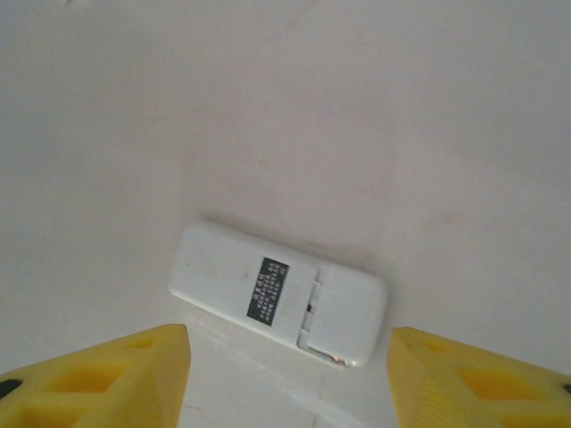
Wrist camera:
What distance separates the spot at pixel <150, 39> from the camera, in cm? 29.4
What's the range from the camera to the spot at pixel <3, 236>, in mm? 333
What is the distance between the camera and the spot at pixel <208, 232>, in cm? 24.3
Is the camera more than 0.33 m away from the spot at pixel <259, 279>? no
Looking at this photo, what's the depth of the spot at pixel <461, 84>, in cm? 20.7
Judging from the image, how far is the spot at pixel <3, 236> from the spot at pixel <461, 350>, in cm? 39.0
